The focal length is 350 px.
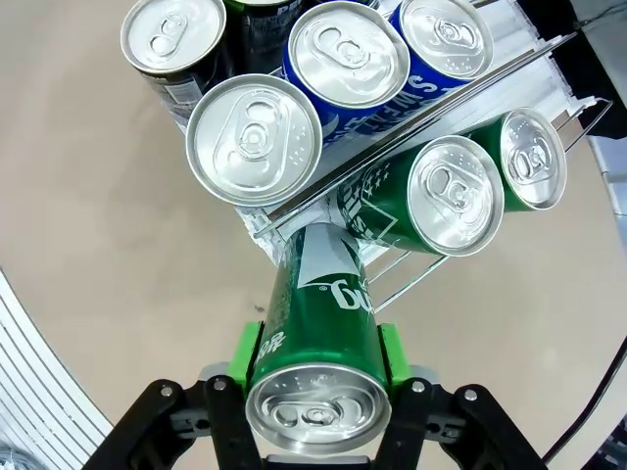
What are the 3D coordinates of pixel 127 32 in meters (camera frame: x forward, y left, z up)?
(0.131, 0.088, 0.101)

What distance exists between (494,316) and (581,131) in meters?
0.247

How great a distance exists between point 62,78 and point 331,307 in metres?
0.306

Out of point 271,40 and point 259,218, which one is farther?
point 259,218

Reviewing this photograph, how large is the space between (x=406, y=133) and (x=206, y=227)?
179 millimetres

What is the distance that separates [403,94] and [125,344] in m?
0.280

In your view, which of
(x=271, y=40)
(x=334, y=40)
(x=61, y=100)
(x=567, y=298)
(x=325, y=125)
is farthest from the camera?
(x=567, y=298)

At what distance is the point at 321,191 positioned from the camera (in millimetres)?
267

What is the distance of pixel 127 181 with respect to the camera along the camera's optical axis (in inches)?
9.94

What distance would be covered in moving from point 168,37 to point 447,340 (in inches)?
12.45

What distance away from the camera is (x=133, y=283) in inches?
10.24

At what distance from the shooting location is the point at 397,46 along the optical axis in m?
0.131

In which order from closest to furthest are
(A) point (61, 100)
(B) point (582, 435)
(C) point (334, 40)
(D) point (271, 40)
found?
(C) point (334, 40), (D) point (271, 40), (A) point (61, 100), (B) point (582, 435)

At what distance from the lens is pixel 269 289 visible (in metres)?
0.276

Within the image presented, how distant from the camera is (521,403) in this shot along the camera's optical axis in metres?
0.331

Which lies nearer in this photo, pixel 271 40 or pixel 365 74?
pixel 365 74

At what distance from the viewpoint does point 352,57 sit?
5.07 inches

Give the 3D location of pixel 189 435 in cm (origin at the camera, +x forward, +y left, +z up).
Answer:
(9.9, 4.0, -6.3)

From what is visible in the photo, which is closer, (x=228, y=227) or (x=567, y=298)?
(x=228, y=227)

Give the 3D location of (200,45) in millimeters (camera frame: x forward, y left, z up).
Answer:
(135, 50, 88)

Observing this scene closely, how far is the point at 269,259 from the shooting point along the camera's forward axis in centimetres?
27.4

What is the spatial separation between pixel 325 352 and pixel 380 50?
0.392ft

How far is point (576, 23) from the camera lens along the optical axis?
0.759 ft
